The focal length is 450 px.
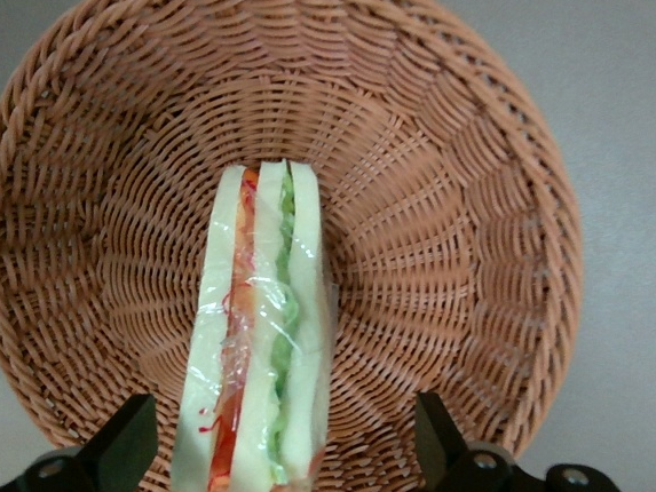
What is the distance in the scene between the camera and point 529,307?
7.81 inches

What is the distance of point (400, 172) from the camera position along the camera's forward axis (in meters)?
0.228

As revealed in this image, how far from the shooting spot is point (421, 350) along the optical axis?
0.243 meters

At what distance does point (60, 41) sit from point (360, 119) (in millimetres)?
139

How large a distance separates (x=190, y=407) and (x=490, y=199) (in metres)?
0.155

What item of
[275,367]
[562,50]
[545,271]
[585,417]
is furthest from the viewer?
[585,417]

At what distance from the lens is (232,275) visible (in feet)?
0.596

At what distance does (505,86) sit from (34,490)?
193 millimetres

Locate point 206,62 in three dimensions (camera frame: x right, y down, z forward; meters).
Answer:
(-0.060, -0.092, 0.224)

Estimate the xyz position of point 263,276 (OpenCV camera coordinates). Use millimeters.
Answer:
(-26, 12, 181)

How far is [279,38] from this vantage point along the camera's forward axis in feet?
0.689

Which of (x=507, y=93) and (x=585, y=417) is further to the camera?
(x=585, y=417)

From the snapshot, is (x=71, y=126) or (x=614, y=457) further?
(x=614, y=457)

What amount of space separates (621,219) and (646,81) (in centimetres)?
6.7

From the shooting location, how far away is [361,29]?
0.189m

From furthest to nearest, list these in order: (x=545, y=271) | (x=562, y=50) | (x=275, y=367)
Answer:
(x=562, y=50) > (x=545, y=271) > (x=275, y=367)

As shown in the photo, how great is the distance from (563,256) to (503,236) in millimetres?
30

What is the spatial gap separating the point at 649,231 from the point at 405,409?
0.161 m

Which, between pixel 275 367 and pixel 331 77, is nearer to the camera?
pixel 275 367

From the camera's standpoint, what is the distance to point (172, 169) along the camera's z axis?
246 mm

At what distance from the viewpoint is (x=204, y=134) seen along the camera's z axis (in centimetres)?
23.9

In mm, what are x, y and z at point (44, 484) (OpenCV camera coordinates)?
(-62, 53, 98)

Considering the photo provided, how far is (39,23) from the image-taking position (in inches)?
10.05
